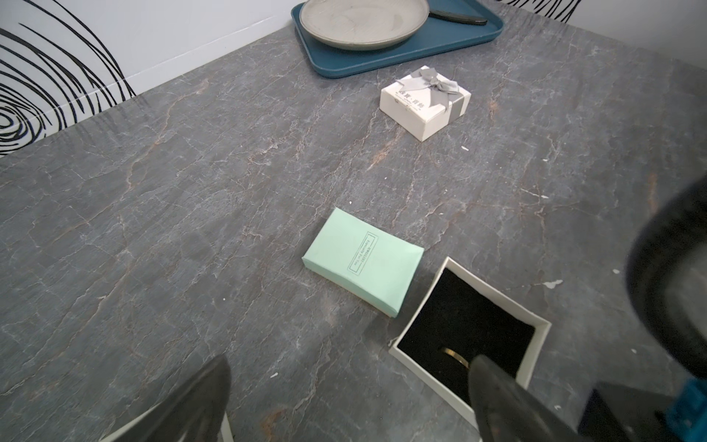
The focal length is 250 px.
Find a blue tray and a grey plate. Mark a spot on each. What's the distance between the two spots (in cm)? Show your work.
Blue tray: pixel (440, 45), depth ≈ 36.2 cm
Grey plate: pixel (364, 18), depth ≈ 40.9 cm
Gap in the image plane ≈ 13.1 cm
Depth gap = 40.9 − 36.2 = 4.7 cm
Total distance = √(gap in the image plane² + depth gap²) = √(13.1² + 4.7²) = 13.9 cm
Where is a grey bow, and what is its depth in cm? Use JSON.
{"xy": [441, 86], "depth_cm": 29.0}
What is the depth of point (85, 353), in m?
0.19
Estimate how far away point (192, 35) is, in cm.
39.2
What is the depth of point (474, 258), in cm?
21.5
